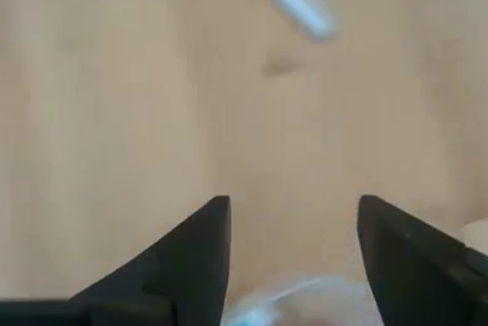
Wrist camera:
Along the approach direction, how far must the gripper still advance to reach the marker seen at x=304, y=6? Around 6.4 in to go.
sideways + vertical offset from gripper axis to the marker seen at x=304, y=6 Move the gripper 0.5 in right and 1.9 in up.
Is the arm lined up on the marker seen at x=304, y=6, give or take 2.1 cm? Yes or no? no
